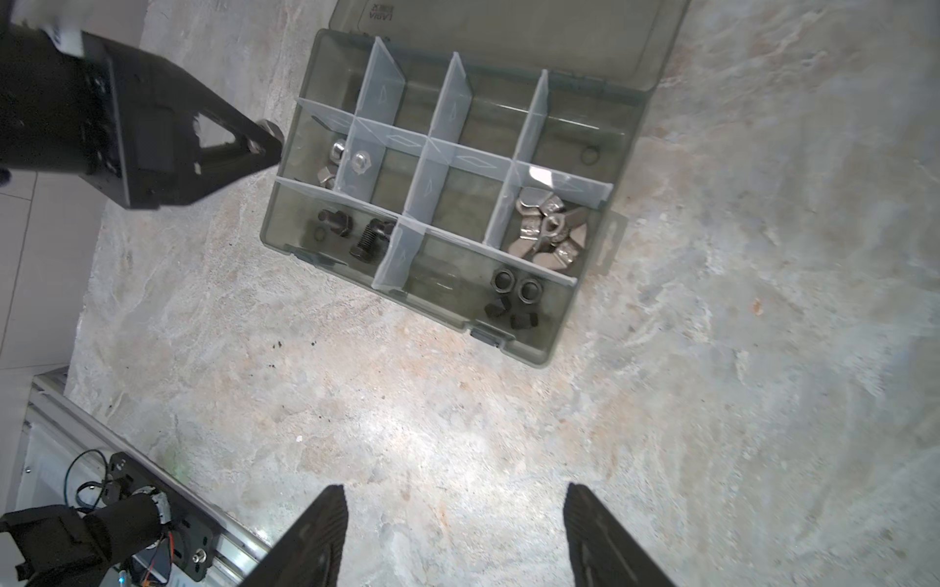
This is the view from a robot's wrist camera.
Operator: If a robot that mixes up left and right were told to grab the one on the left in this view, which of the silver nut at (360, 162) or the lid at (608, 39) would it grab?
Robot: The lid
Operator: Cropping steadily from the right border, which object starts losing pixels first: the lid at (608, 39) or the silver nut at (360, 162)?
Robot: The lid
